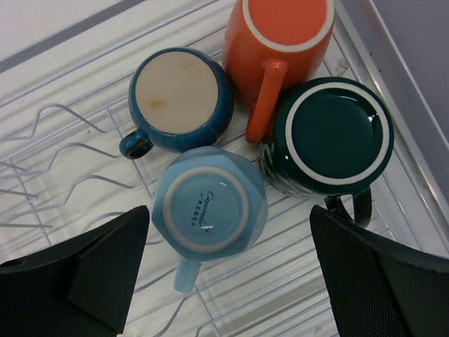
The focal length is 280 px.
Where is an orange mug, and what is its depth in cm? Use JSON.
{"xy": [276, 38], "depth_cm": 16.7}
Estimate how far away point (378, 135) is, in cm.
18.2
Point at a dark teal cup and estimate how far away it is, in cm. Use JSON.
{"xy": [181, 96], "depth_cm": 20.6}
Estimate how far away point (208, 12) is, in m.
0.29
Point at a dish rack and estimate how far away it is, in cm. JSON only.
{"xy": [67, 180], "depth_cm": 28.7}
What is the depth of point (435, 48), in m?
0.26
